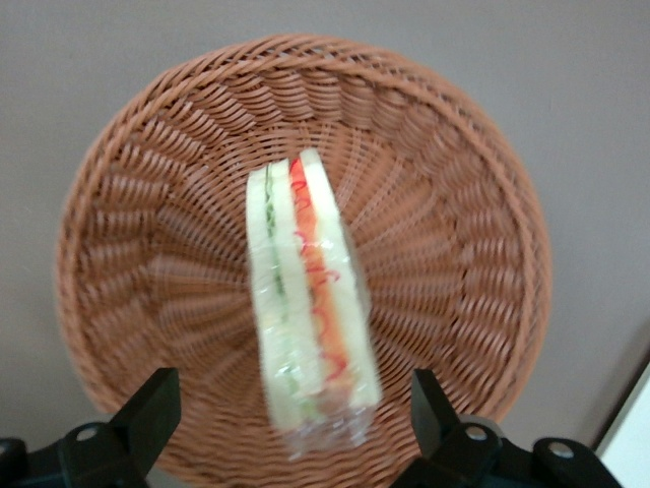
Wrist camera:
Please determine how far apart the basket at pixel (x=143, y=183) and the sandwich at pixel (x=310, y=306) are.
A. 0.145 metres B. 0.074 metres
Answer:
A
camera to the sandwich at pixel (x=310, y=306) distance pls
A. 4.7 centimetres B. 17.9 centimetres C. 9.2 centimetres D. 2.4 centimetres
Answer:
B
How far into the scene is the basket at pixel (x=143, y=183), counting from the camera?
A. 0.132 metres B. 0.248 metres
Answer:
B
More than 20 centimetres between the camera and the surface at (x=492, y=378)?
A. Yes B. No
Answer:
A
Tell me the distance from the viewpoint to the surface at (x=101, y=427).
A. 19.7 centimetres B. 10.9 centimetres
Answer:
B
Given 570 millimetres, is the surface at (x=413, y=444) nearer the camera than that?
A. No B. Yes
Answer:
B
